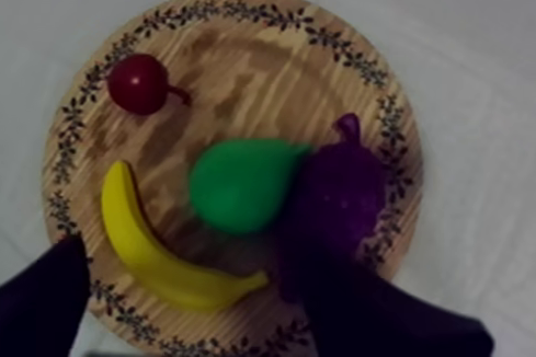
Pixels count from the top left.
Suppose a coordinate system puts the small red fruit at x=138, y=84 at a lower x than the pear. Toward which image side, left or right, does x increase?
Right
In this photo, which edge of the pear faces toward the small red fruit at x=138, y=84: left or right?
Left
